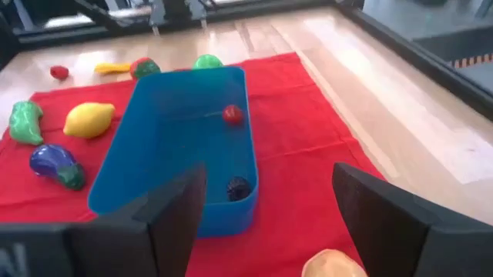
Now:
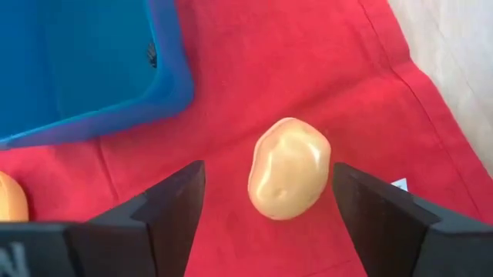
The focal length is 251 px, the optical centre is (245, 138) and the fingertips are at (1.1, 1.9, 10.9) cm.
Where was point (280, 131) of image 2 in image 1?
[324, 259]
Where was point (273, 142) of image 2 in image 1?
[320, 266]
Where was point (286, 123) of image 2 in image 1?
[328, 252]
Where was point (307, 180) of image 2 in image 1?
out of view
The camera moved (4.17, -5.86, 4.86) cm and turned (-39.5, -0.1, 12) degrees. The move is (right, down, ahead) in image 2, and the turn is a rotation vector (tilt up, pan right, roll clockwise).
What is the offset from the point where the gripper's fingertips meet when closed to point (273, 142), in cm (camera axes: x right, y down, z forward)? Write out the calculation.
Match in image 1: (320, 266)
Lens distortion: small
Without the rotation = (320, 266) rotated by (39.5, 0.1, -12) degrees = (321, 67)
Disparity in y = 67 - 142 = -75 px
Pixels from centre = 67 - 138 = -71 px
Depth = (focal length * move down - pixels from centre * move ahead) / disparity = (251 * (-5.86) - (-71) * 4.86) / (-75) = (-1470.86 - (-345.06)) / (-75) = -1125.8 / (-75) = 15.0 cm
Right of the camera = (x - centre x) * depth / focal length = (273 - 245) * 15.0 / 251 = 1.7 cm
Down from the camera = (y - centre y) * depth / focal length = (142 - 138) * 15.0 / 251 = 0.2 cm
From the fingertips = (right, down, depth) - fingertips = (1.7, 0.2, 15.0) - (1.1, 1.9, 10.9) = (0.6, -1.7, 4.1) cm
Between the fingers? no
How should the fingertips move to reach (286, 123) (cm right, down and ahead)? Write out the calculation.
Match in image 1: (328, 252)
Lens distortion: small
Without the rotation = (328, 252) rotated by (39.5, 0.1, -12) degrees = (328, 52)
Disparity in y = 52 - 123 = -71 px
Pixels from centre = 52 - 138 = -86 px
Depth = (focal length * move down - pixels from centre * move ahead) / disparity = (251 * (-5.86) - (-86) * 4.86) / (-71) = (-1470.86 - (-417.96)) / (-71) = -1052.9 / (-71) = 14.8 cm
Right of the camera = (x - centre x) * depth / focal length = (286 - 245) * 14.8 / 251 = 2.4 cm
Down from the camera = (y - centre y) * depth / focal length = (123 - 138) * 14.8 / 251 = -0.9 cm
From the fingertips = (right, down, depth) - fingertips = (2.4, -0.9, 14.8) - (1.1, 1.9, 10.9) = (1.3, -2.8, 3.9) cm
Between the fingers? no
